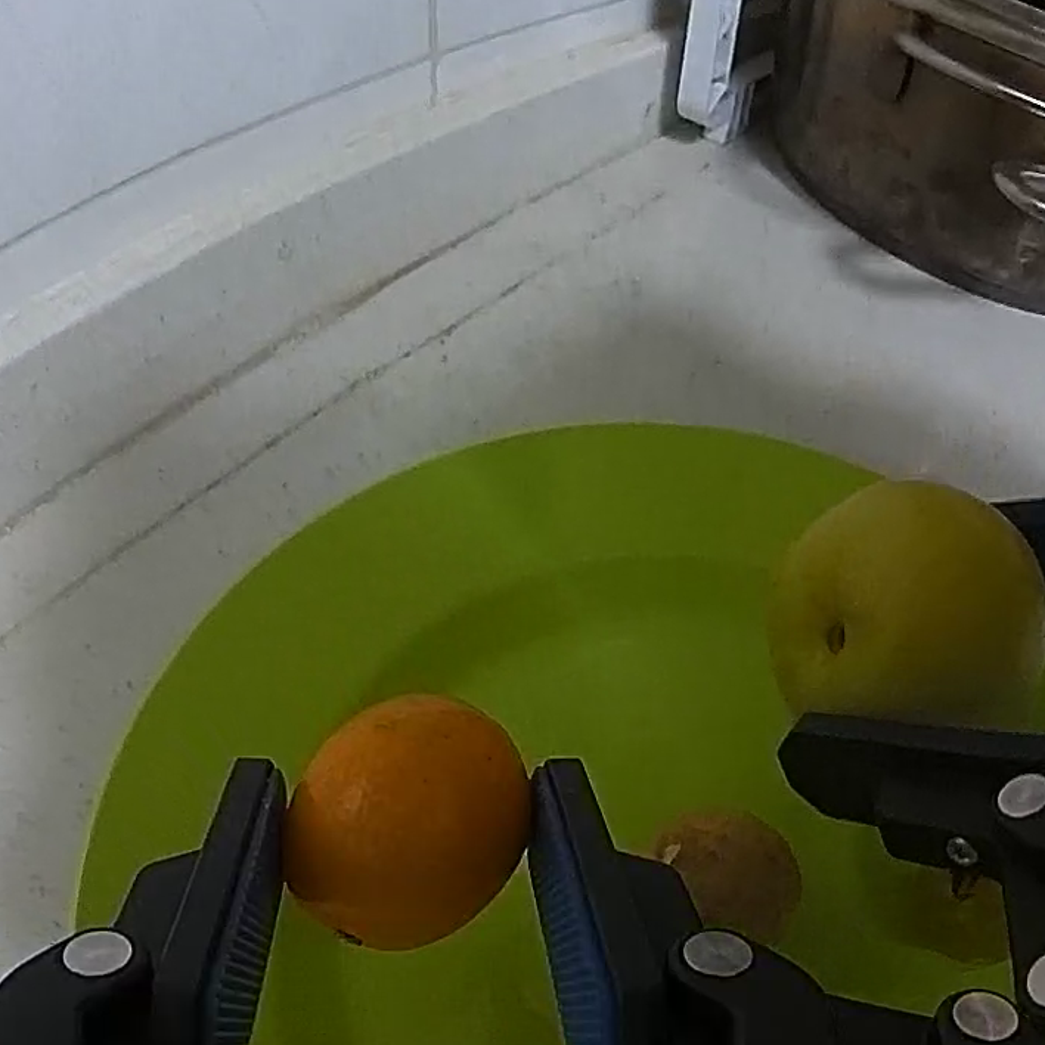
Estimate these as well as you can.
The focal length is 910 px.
the orange at [412, 806] est. width = 28 millimeters
3D distance between the green plate at [576, 580] and the green fruit at [912, 599] = 81 millimeters
